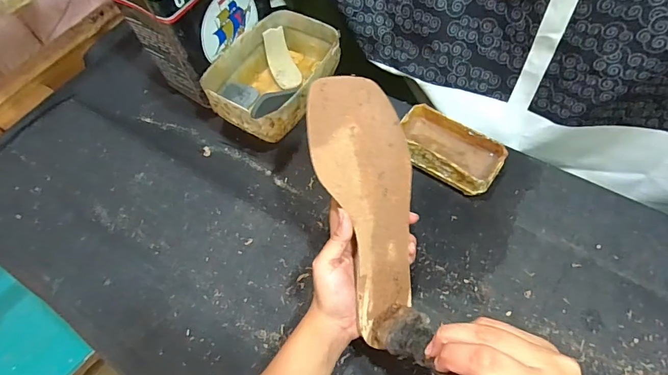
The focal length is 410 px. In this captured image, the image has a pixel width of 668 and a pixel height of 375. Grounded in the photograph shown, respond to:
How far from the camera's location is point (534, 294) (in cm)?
44.6

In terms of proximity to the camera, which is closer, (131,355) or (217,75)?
(131,355)

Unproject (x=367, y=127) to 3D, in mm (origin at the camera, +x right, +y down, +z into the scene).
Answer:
(30, -53, 361)

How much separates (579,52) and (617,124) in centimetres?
14.0

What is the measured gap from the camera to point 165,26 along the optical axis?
0.46 metres

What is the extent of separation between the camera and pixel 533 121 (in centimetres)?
61.4

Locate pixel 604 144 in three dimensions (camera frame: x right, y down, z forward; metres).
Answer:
(0.401, -0.063, 0.602)

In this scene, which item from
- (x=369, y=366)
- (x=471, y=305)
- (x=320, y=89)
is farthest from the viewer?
(x=471, y=305)

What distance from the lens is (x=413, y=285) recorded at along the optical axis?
0.46 meters

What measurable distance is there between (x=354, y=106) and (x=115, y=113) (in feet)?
1.39

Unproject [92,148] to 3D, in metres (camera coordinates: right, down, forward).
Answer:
(-0.332, -0.054, 0.559)

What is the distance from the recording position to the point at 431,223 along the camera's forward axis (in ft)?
1.62

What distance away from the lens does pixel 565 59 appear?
515mm

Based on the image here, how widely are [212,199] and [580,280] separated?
43.0 centimetres

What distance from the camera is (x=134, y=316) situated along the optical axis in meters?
0.43

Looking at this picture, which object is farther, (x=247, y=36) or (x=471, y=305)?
(x=247, y=36)

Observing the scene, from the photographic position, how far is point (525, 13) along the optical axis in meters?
0.51

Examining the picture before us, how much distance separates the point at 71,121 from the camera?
0.59 meters

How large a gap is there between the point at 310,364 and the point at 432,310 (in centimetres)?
15.0

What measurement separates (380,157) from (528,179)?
235 mm

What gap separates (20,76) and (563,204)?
0.78 meters

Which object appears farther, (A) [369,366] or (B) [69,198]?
(B) [69,198]

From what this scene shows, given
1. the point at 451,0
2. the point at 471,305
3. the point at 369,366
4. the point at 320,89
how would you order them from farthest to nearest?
the point at 451,0 > the point at 471,305 > the point at 369,366 > the point at 320,89
